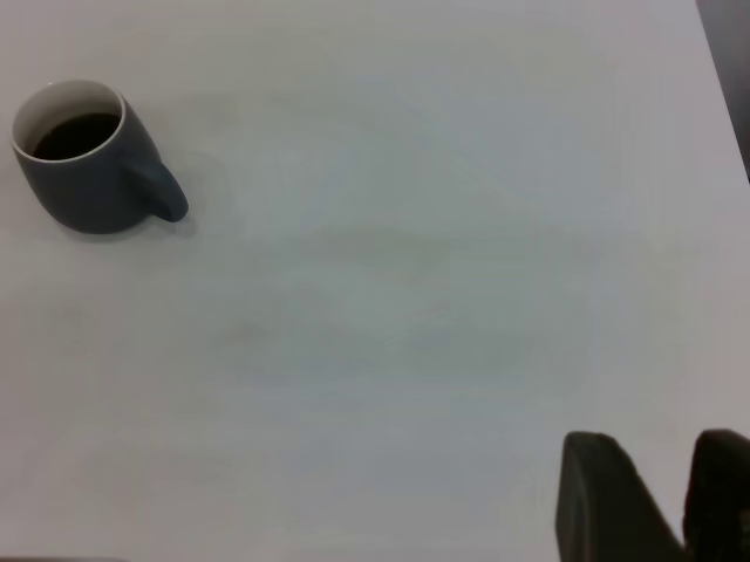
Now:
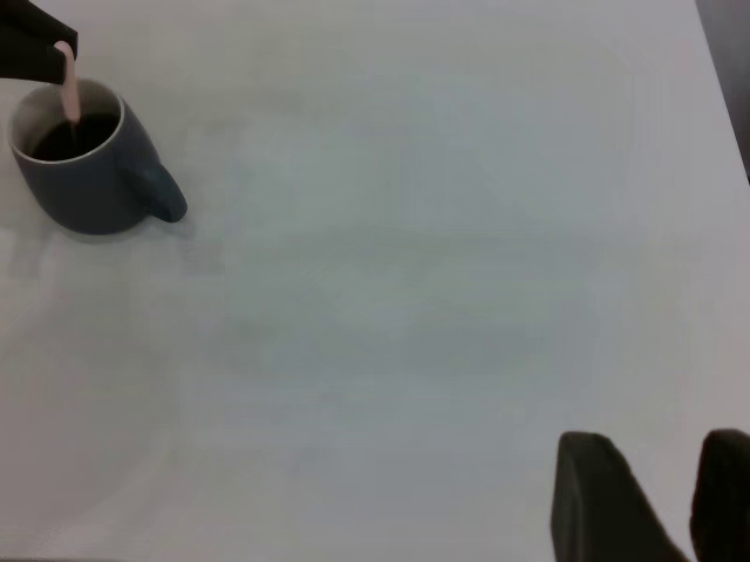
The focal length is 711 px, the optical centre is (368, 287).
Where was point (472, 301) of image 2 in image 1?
[473, 301]
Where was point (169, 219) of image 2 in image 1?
[170, 218]
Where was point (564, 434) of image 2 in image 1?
[569, 435]
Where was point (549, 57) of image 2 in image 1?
[549, 57]
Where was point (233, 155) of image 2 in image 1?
[234, 154]
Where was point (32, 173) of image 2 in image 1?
[33, 172]
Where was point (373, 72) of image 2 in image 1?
[374, 71]
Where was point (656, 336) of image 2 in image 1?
[656, 336]
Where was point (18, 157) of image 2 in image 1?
[19, 156]
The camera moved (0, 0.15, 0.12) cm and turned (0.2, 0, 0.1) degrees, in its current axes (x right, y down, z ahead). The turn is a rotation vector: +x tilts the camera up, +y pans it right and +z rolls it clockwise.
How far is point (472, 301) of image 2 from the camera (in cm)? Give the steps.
Same point in image 1: (473, 301)
Lens distortion: small
Corrected for the turn = (473, 301) rotated by (-0.2, 0, -0.1) degrees = (473, 303)
Parallax in y = 303 - 301 = 2 px, too small to triangulate
Depth by eye ~ 54.5 cm
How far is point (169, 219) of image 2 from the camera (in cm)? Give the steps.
Same point in image 1: (170, 218)
Lens distortion: small
Corrected for the turn = (170, 218) rotated by (-0.2, 0, -0.1) degrees = (170, 221)
Parallax in y = 221 - 219 = 2 px, too small to triangulate
Depth by eye ~ 56.5 cm
